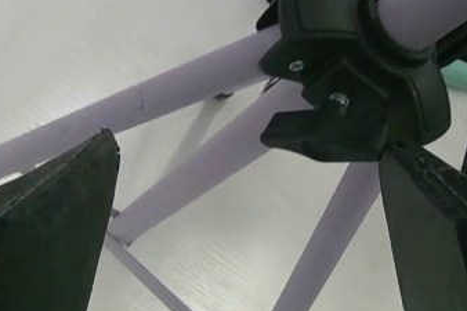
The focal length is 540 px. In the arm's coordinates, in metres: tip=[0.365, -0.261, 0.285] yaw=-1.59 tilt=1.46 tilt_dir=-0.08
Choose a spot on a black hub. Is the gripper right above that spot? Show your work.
Black hub: pixel (360, 68)
Going straight down, the gripper lands at: (57, 303)
Offset right in the picture ≈ 0.020 m
Offset up in the picture ≈ 0.017 m
Picture right, in the arm's axes = (cos(yaw), sin(yaw)) = (cos(-1.59), sin(-1.59)) = (-0.019, -1.000)
Picture up, in the arm's axes = (-sin(yaw), cos(yaw)) = (1.000, -0.019)
Move = offset right × picture right + offset up × picture up = 0.020 × (-0.019, -1.000) + 0.017 × (1.000, -0.019) = (0.017, -0.020) m
Target = tip + move = (0.365, -0.261) + (0.017, -0.020) = (0.382, -0.281) m
Distance to move = √(0.017² + (-0.020)²) = 0.026 m
Lined up (within 0.02 m)? 0.026 ≥ 0.02, so no
